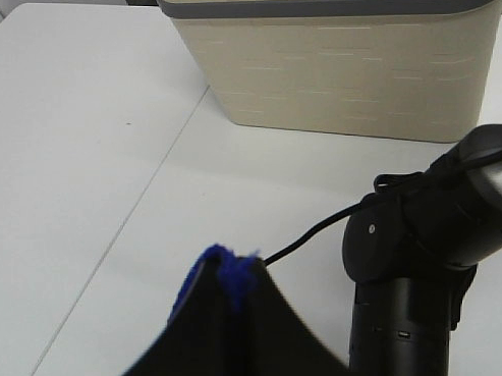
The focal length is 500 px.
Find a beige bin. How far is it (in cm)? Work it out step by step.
Position in the image: (364, 37)
Edges: (184, 40), (494, 40)
Size in the image = 494 - 184 = 310 px
Actual size ≈ 31.5 cm
Distance = focal length * actual size / size in the image = 500 * 31.5 / 310 = 50.8 cm
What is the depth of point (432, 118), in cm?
54.8
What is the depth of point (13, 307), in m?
0.623
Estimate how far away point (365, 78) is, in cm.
53.1
